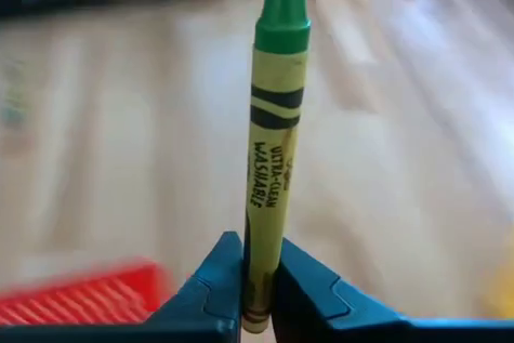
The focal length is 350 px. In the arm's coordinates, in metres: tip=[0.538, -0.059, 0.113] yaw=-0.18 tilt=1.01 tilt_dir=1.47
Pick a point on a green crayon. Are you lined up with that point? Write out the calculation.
Green crayon: pixel (269, 162)
Where the gripper would land if lowered vertically: (261, 254)
Offset right in the picture ~ 0.003 m
Offset up in the picture ~ -0.008 m (measured parallel to the ground, though from here the point appears above the landing spot)
Picture right, in the arm's axes = (cos(yaw), sin(yaw)) = (cos(-0.18), sin(-0.18)) = (0.984, -0.179)
Picture up, in the arm's axes = (-sin(yaw), cos(yaw)) = (0.179, 0.984)
Move = offset right * picture right + offset up * picture up = 0.003 * (0.984, -0.179) + (-0.008) * (0.179, 0.984) = (0.002, -0.008) m
Goal = tip + move = (0.538, -0.059) + (0.002, -0.008) = (0.540, -0.067) m
Distance to move = sqrt(0.002**2 + (-0.008)**2) = 0.008 m
Lined up (within 0.02 m)? 0.008 < 0.02, so yes
